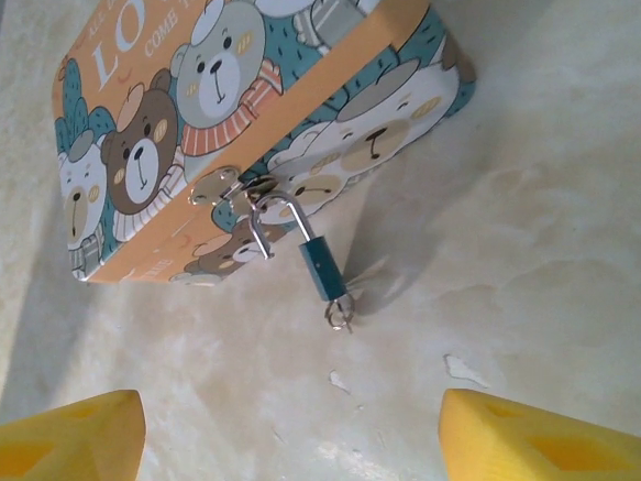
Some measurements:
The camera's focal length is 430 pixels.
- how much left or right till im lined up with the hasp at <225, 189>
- left by 23 mm
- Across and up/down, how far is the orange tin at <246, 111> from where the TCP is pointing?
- left by 13 mm, up by 53 mm
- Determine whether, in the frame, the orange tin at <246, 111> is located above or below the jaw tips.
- above
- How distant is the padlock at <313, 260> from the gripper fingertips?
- approximately 79 mm
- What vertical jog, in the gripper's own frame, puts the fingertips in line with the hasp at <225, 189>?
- up by 24 mm
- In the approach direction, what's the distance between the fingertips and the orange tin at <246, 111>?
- approximately 66 mm
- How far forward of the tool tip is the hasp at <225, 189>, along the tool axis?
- approximately 79 mm
